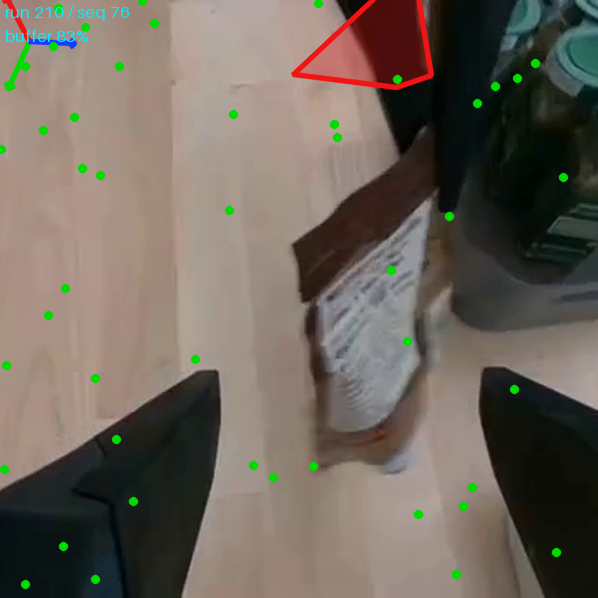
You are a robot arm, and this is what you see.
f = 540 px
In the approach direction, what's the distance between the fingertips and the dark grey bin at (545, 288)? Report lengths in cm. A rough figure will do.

16cm.

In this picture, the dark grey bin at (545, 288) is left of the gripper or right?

Right.

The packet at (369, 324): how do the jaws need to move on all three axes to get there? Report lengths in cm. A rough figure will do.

1cm right, 1cm up, 2cm forward.

